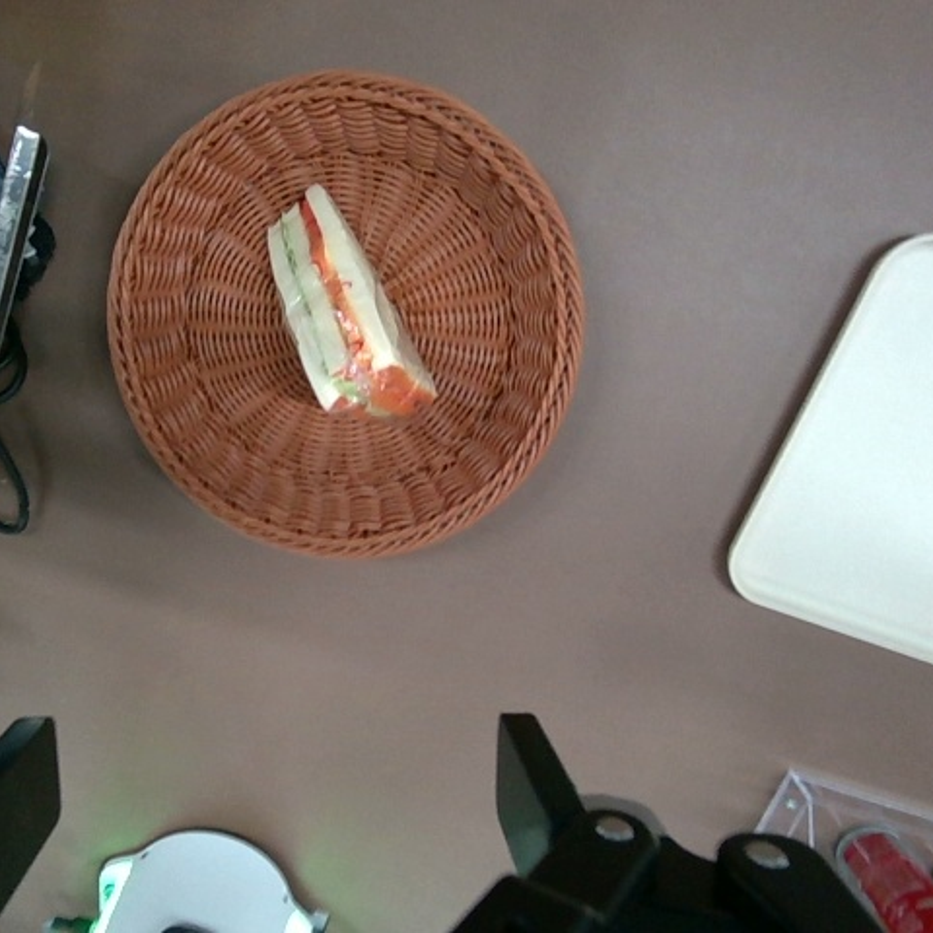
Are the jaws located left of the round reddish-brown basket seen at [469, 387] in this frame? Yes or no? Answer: Yes.
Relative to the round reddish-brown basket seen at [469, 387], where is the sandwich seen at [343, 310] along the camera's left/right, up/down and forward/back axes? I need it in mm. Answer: 81 millimeters left, then 31 millimeters up, then 97 millimeters back.
